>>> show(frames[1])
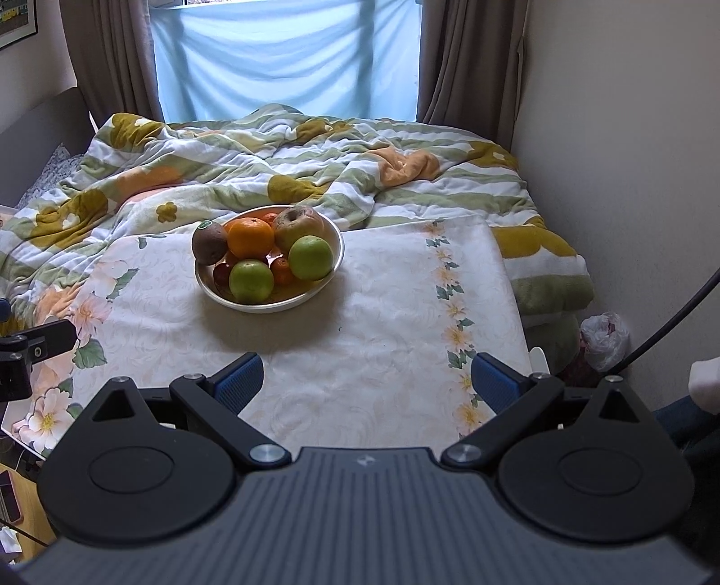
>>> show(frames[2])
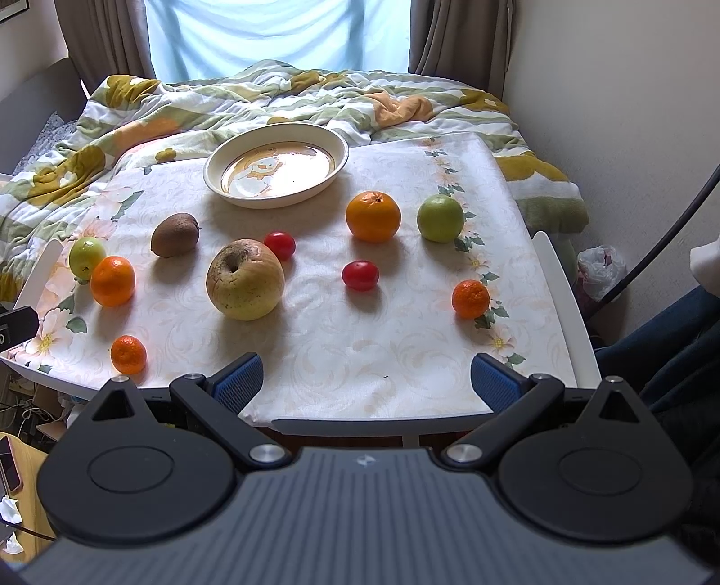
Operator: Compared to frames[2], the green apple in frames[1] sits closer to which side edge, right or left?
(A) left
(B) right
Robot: A
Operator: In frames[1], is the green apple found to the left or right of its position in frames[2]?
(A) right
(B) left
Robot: B
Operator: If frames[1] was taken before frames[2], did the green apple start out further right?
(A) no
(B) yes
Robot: A
